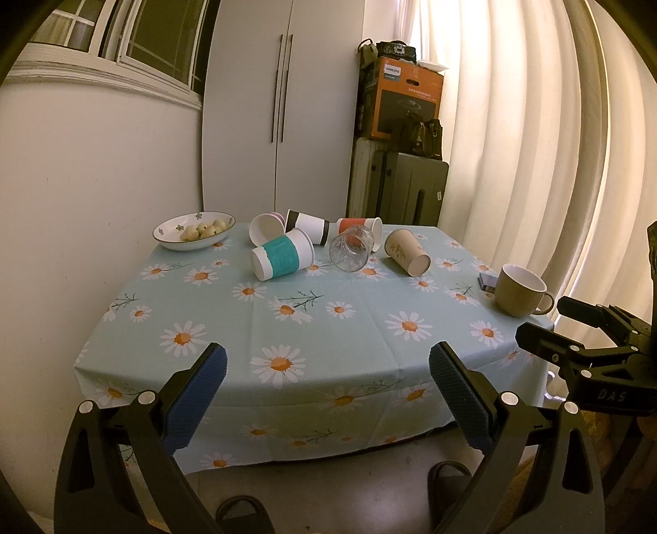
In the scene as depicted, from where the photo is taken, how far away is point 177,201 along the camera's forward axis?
1161mm

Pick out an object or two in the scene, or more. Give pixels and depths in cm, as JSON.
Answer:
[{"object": "teal-banded cup", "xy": [283, 254], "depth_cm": 39.5}, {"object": "daisy-print tablecloth", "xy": [329, 329], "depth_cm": 32.5}]

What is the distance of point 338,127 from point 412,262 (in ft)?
4.578

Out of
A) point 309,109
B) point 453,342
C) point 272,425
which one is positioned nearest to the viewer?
point 272,425

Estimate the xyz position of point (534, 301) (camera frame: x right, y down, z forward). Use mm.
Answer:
(348, 44, 326)

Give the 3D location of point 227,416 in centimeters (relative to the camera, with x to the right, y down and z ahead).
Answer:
(-12.0, 16.5, 24.6)

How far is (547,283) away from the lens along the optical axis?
683 millimetres

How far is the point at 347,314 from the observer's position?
355mm

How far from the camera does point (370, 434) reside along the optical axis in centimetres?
34.6

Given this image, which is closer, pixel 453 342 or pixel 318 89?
pixel 453 342

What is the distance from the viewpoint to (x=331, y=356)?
0.930 ft

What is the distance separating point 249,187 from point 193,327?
146.4cm

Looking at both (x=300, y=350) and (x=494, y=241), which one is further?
(x=494, y=241)

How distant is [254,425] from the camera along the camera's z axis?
0.266 m

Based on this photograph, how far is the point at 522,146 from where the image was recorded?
729 millimetres

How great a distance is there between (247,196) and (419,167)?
1095 mm

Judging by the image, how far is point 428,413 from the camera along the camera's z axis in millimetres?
355

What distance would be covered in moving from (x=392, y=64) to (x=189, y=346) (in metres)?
1.599
